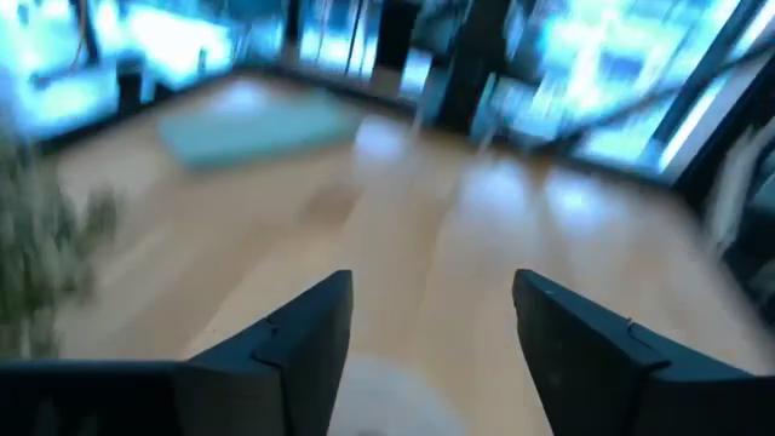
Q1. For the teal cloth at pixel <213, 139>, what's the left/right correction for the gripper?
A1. Maybe 20.8 cm to the left.

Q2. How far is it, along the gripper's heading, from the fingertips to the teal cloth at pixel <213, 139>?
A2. Close to 34.1 cm.

